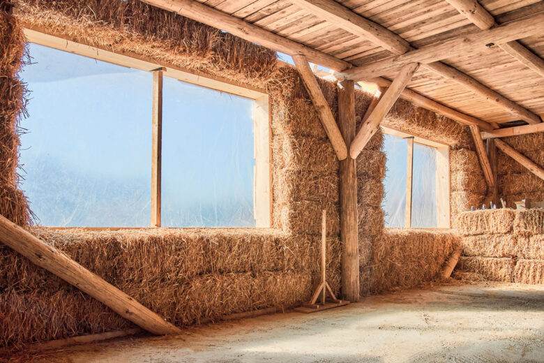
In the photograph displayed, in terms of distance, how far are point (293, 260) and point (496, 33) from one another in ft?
10.2

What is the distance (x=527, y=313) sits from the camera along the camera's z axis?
499cm

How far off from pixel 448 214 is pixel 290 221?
455 cm

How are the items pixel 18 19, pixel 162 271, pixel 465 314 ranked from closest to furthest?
pixel 18 19, pixel 162 271, pixel 465 314

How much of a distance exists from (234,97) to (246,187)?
107 centimetres

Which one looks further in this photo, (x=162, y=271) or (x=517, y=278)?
(x=517, y=278)

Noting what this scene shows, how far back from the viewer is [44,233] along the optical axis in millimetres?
3535

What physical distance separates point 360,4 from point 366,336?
2.92 metres

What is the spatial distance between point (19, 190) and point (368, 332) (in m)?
3.00

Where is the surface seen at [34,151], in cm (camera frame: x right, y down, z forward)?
(-192, -24, 382)

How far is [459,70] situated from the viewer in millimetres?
6168

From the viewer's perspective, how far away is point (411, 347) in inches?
139

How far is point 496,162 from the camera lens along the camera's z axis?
905 cm

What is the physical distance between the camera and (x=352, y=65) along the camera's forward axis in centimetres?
596

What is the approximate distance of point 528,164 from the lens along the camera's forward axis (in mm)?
8477

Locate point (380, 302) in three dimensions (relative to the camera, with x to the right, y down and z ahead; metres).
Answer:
(1.30, 1.45, 5.68)

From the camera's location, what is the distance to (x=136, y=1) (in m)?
4.11

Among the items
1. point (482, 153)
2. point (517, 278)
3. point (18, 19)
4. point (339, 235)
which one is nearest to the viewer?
point (18, 19)

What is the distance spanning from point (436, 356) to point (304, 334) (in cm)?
111

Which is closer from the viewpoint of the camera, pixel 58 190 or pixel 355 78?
pixel 58 190

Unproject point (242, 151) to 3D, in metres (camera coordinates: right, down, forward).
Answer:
(-0.35, -0.36, 5.63)

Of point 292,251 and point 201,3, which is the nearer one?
point 201,3

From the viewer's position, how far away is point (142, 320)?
380 cm
